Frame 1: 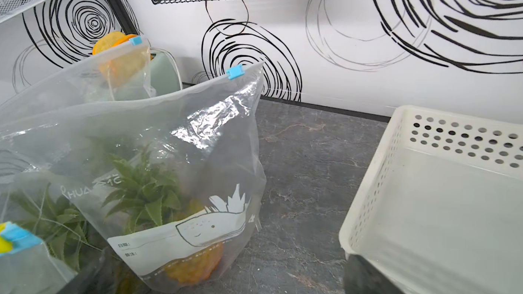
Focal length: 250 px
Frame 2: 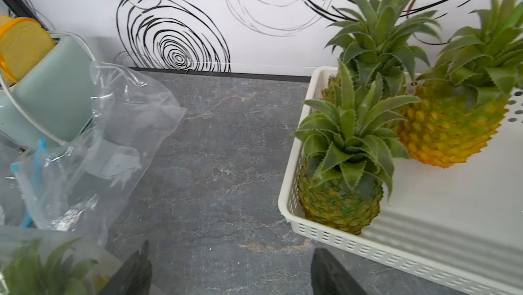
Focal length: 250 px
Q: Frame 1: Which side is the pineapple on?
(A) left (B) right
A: A
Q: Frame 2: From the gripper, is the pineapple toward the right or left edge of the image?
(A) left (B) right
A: B
